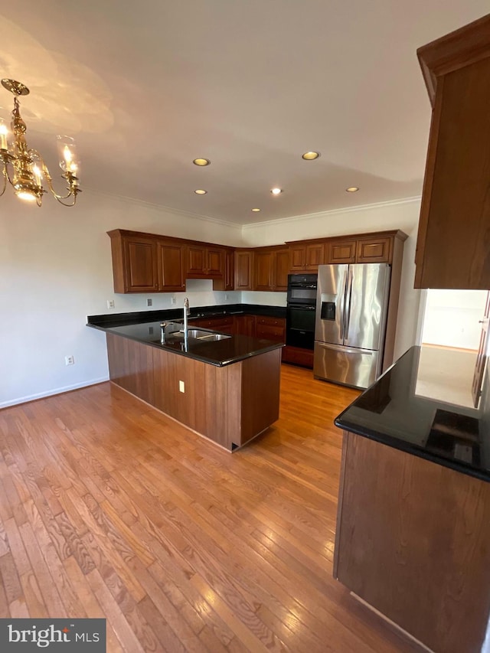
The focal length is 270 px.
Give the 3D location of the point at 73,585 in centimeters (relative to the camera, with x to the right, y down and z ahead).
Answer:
(-84, 127, 132)

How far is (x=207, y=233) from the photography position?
511 cm

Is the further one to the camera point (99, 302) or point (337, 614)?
point (99, 302)

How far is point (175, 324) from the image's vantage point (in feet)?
12.3

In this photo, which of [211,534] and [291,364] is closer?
[211,534]

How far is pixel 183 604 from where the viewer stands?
1250mm

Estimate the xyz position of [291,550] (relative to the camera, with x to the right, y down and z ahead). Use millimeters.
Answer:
(261, 1262, 1509)

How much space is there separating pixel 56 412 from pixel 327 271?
3.86 meters

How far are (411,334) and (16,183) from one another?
15.1 feet

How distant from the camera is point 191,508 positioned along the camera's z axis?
69.8 inches

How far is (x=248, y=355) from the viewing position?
7.26 feet

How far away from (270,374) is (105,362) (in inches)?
105

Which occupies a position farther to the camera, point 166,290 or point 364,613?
point 166,290

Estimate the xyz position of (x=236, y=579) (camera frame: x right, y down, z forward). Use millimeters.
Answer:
(-41, 1278, 1356)

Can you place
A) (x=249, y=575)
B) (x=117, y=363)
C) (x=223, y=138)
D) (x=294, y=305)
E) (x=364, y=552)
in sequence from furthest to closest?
(x=294, y=305) > (x=117, y=363) > (x=223, y=138) > (x=249, y=575) > (x=364, y=552)

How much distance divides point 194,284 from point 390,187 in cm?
340

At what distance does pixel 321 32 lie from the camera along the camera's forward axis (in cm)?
127

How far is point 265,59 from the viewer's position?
4.68ft

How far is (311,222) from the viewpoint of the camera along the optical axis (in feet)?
15.6

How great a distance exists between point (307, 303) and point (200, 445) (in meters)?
2.82

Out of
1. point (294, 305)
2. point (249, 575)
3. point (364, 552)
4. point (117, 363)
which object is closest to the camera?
point (364, 552)

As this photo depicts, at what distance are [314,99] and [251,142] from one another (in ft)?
2.23

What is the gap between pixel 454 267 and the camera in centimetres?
96
